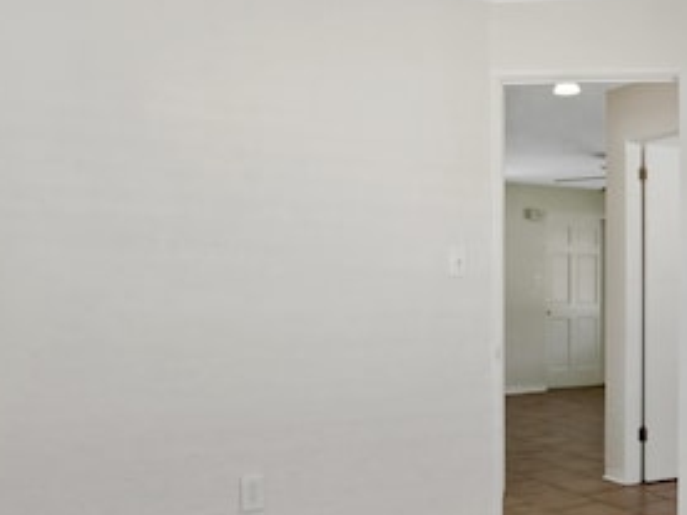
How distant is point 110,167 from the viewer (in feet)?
9.90

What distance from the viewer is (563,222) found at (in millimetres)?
9409

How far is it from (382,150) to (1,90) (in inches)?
51.0

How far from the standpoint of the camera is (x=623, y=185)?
4.70 metres

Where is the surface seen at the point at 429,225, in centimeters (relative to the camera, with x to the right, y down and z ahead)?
(36, -13, 347)

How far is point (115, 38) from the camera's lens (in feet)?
9.97

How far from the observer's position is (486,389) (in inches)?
139

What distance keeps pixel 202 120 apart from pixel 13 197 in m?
0.65

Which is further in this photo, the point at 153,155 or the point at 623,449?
the point at 623,449

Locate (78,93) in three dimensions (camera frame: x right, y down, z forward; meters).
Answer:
(-0.83, -0.53, 3.00)

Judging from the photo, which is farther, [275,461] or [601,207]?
[601,207]

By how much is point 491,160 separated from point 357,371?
1.07 m

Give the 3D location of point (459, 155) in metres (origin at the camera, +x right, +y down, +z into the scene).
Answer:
(0.50, -0.43, 3.53)

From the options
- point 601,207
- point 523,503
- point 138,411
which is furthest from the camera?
point 601,207

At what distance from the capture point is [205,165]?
10.3 feet

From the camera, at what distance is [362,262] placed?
3350 mm

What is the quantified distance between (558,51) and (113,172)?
1829 millimetres

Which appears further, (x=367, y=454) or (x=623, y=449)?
(x=623, y=449)

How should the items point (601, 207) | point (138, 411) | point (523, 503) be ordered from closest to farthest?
point (138, 411) < point (523, 503) < point (601, 207)

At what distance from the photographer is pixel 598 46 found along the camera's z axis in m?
3.44

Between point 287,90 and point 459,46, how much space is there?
2.58 feet

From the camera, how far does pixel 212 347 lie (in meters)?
3.11

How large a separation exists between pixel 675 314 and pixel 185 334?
2.99m
